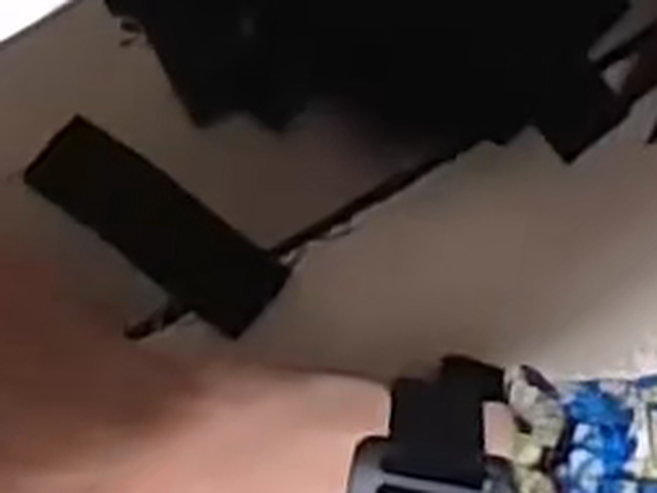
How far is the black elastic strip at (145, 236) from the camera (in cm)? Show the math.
Edge pixels: (45, 145), (264, 312)
Real size ≈ 7.2 cm
Size in pixels = √((264 − 45)² + (312 − 145)²) = 275 px
Focal length ≈ 1500 px
Distance from the camera = focal length × real size / size in pixels = 1500 × 7.2 / 275 = 39.3 cm
